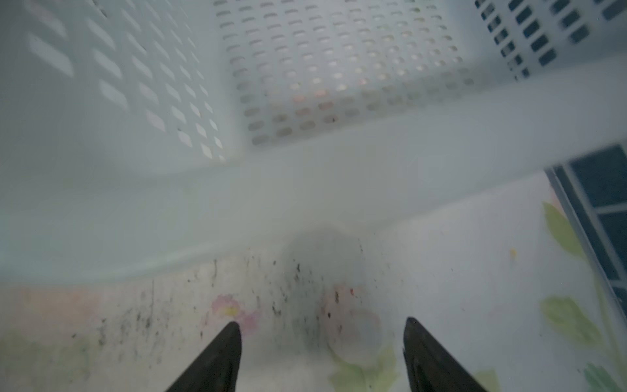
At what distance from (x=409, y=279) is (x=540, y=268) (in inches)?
3.54

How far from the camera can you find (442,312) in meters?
0.13

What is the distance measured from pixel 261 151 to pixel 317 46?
8.7cm

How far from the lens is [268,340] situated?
12.1cm

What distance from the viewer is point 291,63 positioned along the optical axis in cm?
15.8

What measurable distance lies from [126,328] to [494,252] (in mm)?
220

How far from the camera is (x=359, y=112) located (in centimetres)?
15.4

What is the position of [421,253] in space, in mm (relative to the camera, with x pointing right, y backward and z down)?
(65, -139, 30)

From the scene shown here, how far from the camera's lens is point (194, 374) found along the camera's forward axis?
0.226 ft

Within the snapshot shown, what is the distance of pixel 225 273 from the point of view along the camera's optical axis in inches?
4.97

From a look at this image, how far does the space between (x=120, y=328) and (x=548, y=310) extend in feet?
0.82

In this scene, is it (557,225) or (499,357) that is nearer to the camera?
(499,357)

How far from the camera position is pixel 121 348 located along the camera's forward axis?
0.12m

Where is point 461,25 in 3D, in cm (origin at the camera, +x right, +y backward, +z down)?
(11.5, -17.8, -13.4)

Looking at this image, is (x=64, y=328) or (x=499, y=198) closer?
(x=64, y=328)

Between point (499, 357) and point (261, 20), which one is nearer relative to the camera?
point (499, 357)

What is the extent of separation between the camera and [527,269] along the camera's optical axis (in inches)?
5.62

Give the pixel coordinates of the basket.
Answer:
(372, 163)
